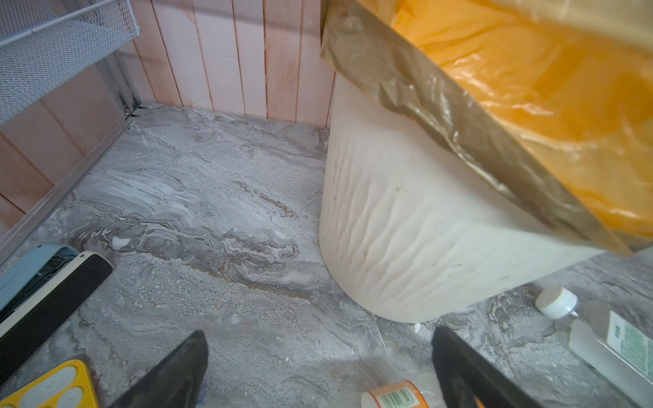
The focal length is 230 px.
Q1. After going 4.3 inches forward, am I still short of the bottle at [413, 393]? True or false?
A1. False.

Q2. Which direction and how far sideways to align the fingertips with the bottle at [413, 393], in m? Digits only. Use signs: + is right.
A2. 0.08

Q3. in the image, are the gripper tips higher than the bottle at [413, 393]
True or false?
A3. True.

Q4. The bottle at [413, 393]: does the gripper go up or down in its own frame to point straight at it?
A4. down

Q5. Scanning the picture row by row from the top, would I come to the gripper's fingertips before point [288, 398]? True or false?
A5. True.

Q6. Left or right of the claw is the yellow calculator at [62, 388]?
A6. left

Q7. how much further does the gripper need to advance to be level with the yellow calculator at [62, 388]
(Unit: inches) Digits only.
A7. 2

